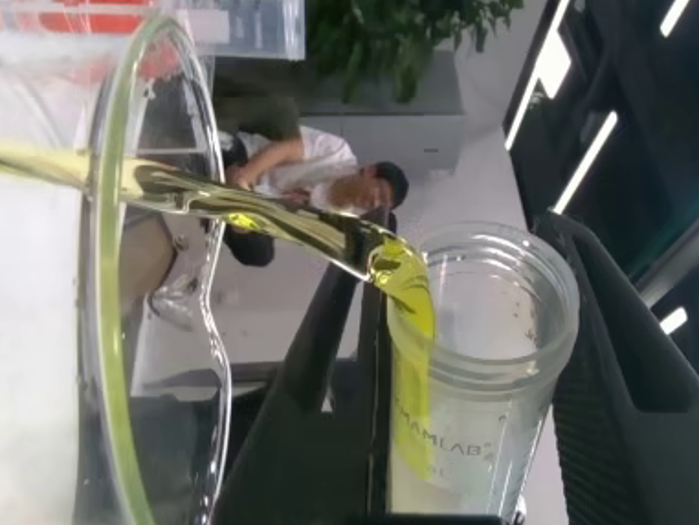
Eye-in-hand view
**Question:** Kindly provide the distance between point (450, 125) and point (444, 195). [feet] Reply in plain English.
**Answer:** Around 1.7 ft, point to point.

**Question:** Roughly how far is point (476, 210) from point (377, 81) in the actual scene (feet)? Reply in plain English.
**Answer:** I get 3.4 ft.

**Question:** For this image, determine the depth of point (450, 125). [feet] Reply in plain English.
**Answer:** The depth is 11.3 ft.

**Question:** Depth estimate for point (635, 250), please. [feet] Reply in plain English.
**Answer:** The depth is 15.0 ft.

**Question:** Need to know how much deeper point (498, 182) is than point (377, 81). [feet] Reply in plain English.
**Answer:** Close to 2.0 ft.

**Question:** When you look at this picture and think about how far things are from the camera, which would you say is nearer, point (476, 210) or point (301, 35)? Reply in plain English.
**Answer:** The nearer one is point (301, 35).

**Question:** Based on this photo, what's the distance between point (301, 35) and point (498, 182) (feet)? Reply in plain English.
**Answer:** Straight line: 12.6 ft.

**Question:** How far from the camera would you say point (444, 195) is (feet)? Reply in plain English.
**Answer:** I'd estimate 12.5 ft.

